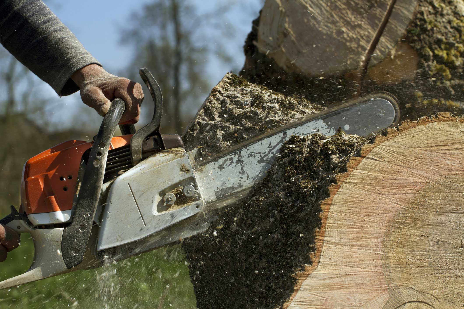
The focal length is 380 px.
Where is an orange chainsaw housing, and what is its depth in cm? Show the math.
Location: (56, 176)
Endpoints: (22, 205), (131, 134)
Apparent size = √((131 - 22)² + (205 - 134)²) = 130 px
Physical size ≈ 20.0 cm
Depth = focal length · physical size / apparent size = 380 · 20.0 / 130 = 58.5 cm
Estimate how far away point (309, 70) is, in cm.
85.3
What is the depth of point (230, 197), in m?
0.657
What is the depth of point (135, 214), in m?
0.590
